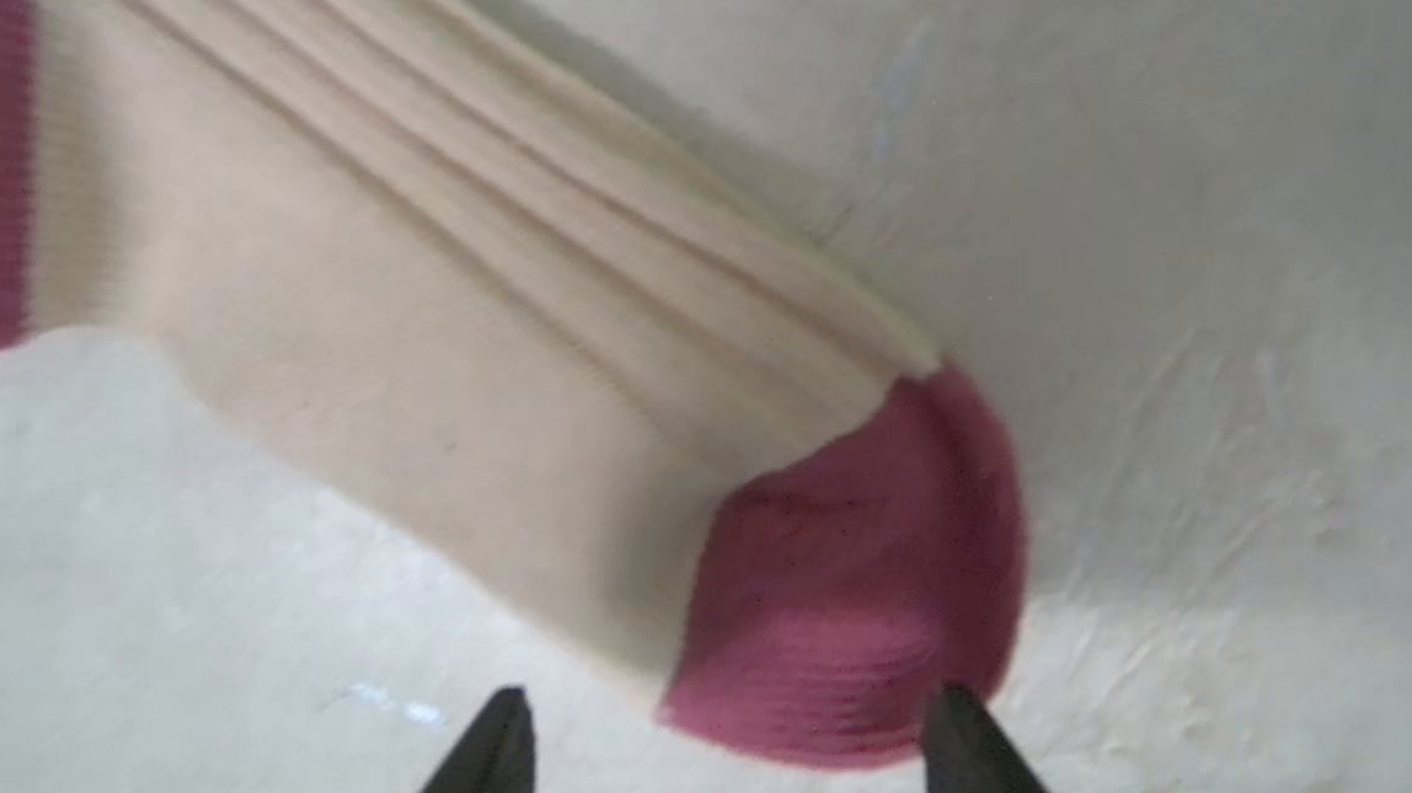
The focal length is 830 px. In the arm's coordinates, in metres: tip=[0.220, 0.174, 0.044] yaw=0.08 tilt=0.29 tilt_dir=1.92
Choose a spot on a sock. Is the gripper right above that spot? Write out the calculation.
Sock: at (19, 63)
Going straight down, the gripper lands at: (743, 669)
Error right in the picture: about -0.099 m
Error up in the picture: about 0.073 m
Picture right, in the arm's axes = (cos(yaw), sin(yaw)) = (cos(0.08), sin(0.08)) = (0.997, 0.080)
Picture up, in the arm's axes = (-sin(yaw), cos(yaw)) = (-0.080, 0.997)
Move = error right * picture right + error up * picture up = -0.099 * (0.997, 0.080) + 0.073 * (-0.080, 0.997) = (-0.105, 0.065) m
New position = tip + move = (0.220, 0.174) + (-0.105, 0.065) = (0.115, 0.239) m
Distance to move = sqrt((-0.105)^2 + 0.065^2) = 0.123 m
Lined up (within 0.02 m)? 0.123 >= 0.02, so no
